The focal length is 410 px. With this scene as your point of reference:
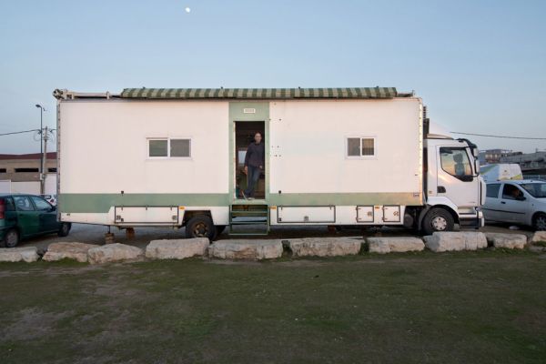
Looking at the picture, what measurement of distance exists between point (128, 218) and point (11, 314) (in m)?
4.86

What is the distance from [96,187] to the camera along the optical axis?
990 centimetres

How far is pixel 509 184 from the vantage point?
14.0m

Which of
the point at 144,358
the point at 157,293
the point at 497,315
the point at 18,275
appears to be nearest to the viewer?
the point at 144,358

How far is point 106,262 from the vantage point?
7992 millimetres

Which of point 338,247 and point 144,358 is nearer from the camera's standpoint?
point 144,358

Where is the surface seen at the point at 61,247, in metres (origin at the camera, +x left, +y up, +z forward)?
(4.24, -1.30, 8.30)

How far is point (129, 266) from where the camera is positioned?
7711mm

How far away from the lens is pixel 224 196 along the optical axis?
993 cm

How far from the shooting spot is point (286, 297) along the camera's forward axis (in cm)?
562

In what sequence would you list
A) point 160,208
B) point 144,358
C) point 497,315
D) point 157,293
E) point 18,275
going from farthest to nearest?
point 160,208 > point 18,275 > point 157,293 > point 497,315 > point 144,358

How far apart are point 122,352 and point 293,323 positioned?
70.4 inches

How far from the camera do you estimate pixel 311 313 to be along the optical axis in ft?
16.2

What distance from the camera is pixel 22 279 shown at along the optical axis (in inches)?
269

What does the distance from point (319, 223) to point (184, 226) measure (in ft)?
10.8

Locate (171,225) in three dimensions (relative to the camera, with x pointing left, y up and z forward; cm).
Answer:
(243, -103, 990)

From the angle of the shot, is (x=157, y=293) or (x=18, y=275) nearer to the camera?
(x=157, y=293)

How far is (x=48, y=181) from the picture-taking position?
42.9 m

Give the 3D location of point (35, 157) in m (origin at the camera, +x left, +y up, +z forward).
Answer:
(31.80, 3.24, 55.56)

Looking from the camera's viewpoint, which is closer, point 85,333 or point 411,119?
point 85,333

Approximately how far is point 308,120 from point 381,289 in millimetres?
5138

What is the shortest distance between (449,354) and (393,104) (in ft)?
23.8

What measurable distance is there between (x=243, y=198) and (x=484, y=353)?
23.5ft
